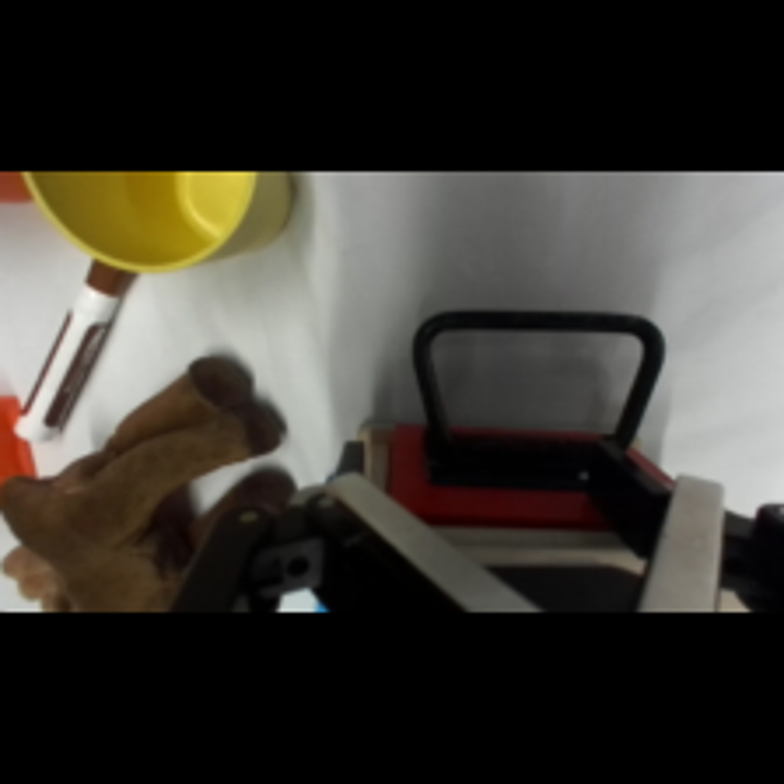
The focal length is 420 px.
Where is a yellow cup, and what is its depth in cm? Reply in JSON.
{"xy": [159, 215], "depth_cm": 20.0}
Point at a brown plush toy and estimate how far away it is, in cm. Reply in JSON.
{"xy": [141, 498], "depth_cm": 20.0}
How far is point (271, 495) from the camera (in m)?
0.24
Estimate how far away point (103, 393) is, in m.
0.24
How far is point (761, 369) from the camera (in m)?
0.22
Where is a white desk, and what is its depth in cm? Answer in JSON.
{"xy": [526, 246], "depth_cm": 21.0}
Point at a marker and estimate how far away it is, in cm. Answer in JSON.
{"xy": [78, 351], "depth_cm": 22.9}
